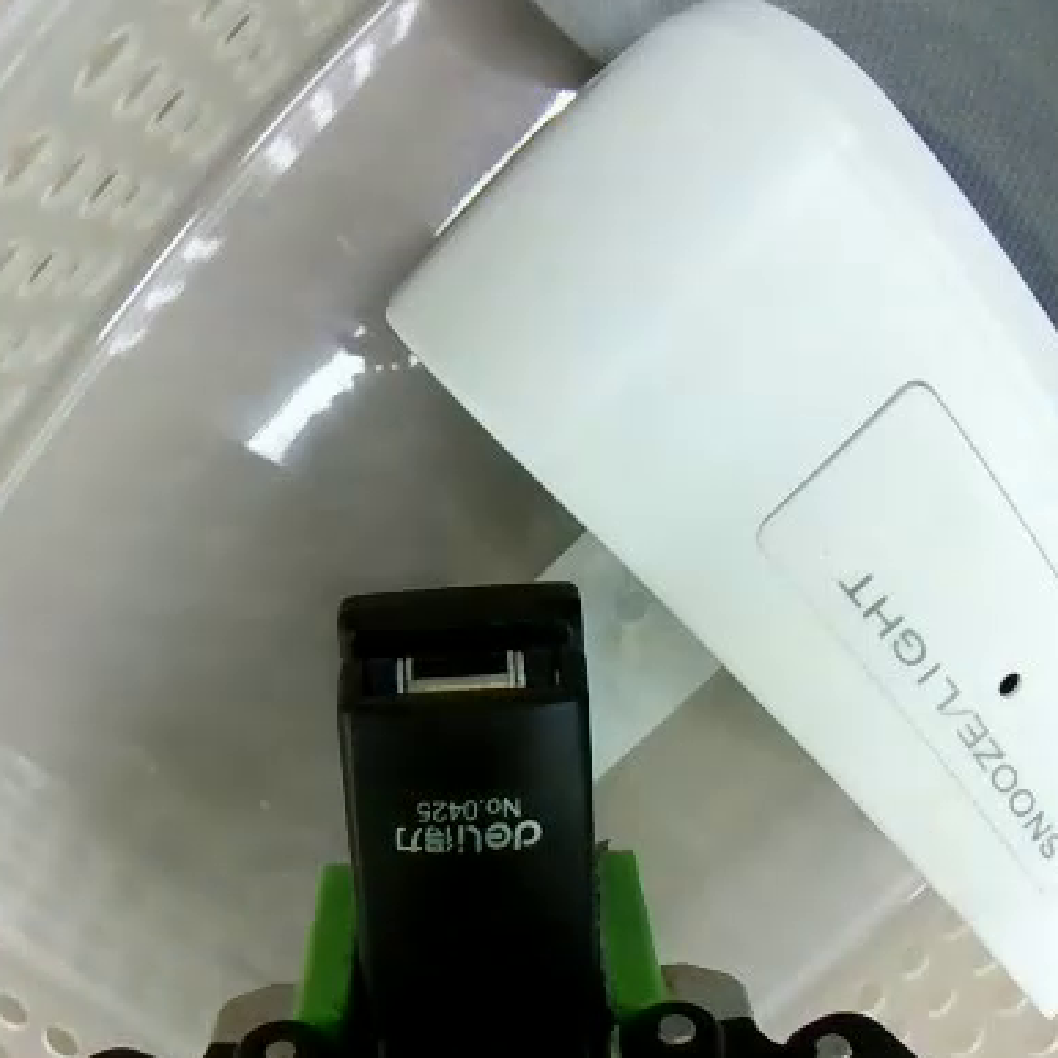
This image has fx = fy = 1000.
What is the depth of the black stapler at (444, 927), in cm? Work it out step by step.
Physical size ≈ 2.8 cm
Endpoints: (358, 934), (599, 917)
Size in the image = √((599 − 358)² + (934 − 917)²) = 242 px
Depth = focal length × physical size / size in the image = 1000 × 2.8 / 242 = 11.6 cm
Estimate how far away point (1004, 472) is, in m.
0.086
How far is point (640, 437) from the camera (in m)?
0.090
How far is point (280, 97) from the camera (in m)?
0.127
